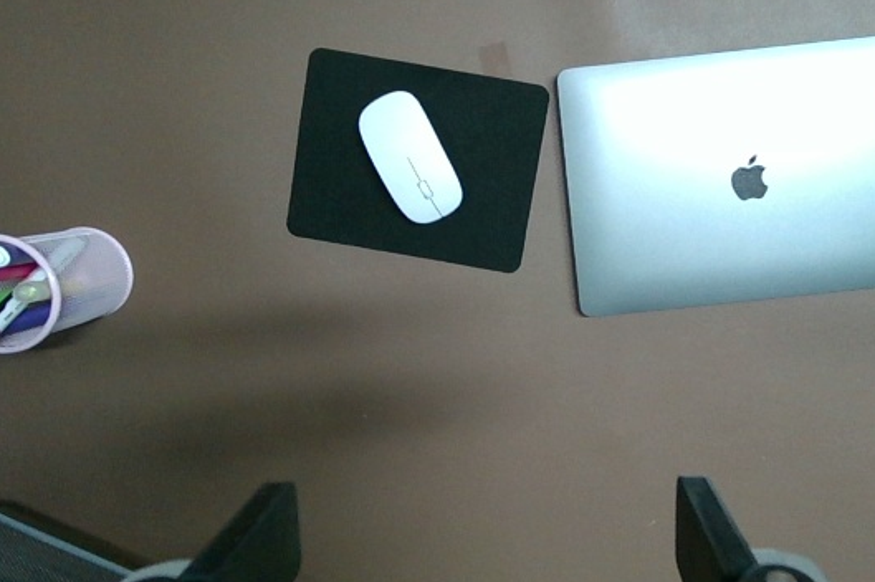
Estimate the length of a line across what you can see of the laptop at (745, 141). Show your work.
Actual size ≈ 20.7 cm
Opposite edges: (736, 52), (762, 297)
Size in the image = √((762 - 736)² + (297 - 52)²) = 246 px
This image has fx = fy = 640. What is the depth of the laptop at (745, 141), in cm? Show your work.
Depth = focal length × actual size / size in the image = 640 × 20.7 / 246 = 53.9 cm
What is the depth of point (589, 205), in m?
0.542
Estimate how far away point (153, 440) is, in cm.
58.0
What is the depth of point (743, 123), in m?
0.532
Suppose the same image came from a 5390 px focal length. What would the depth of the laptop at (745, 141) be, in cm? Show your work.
Depth = focal length × actual size / size in the image = 5390 × 20.7 / 246 = 453.5 cm
